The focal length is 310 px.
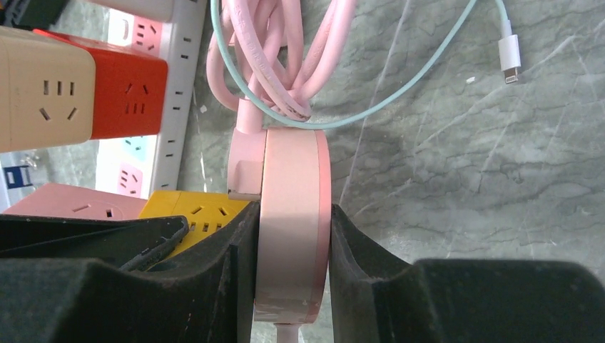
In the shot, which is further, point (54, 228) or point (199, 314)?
point (54, 228)

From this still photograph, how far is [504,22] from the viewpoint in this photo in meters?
0.159

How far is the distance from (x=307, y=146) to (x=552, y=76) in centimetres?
13.0

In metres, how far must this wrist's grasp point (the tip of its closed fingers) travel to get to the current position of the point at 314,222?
0.030

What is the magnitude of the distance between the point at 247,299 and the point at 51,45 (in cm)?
16.6

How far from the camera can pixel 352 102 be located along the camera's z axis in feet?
0.670

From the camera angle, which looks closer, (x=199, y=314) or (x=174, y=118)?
(x=199, y=314)

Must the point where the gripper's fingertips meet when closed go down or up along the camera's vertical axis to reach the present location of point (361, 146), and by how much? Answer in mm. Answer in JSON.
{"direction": "up", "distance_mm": 34}

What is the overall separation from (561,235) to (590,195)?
2.5 cm

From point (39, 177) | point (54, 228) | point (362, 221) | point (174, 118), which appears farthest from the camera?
point (39, 177)

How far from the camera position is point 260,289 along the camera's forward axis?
121 mm

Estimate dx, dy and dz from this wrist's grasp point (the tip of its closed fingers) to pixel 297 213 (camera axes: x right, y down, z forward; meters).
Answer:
(0.002, -0.002, -0.029)

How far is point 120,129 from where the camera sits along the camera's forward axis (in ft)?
0.714

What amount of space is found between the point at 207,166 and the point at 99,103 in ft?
0.319

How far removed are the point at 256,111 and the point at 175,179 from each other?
18.1 cm

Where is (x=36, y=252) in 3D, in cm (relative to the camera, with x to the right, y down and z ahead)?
(-10.4, 3.2, 11.8)

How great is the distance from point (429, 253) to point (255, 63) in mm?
155

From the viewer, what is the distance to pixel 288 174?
0.129 meters

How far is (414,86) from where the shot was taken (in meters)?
0.186

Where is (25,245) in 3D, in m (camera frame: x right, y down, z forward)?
(-0.110, 0.029, 0.119)

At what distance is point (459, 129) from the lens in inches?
7.00

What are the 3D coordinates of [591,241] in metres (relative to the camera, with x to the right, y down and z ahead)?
(0.146, 0.037, 0.158)

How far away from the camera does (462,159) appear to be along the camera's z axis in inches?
7.06

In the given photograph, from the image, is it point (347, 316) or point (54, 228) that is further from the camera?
point (54, 228)

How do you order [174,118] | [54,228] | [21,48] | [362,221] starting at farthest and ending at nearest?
1. [174,118]
2. [362,221]
3. [21,48]
4. [54,228]

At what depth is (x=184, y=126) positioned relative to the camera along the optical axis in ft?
0.892

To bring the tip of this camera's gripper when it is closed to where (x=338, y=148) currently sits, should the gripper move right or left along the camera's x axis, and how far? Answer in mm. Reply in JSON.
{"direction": "right", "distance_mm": 27}
